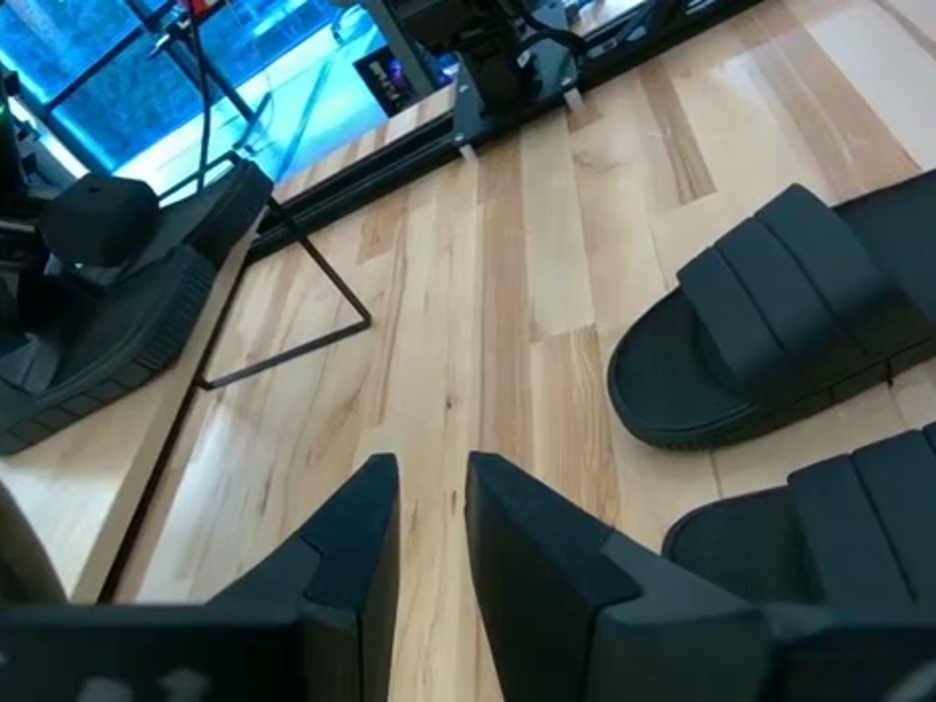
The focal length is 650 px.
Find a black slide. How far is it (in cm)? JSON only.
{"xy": [830, 294], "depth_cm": 25.9}
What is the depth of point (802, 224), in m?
0.282
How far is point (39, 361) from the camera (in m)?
0.400
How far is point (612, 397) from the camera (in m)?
0.330
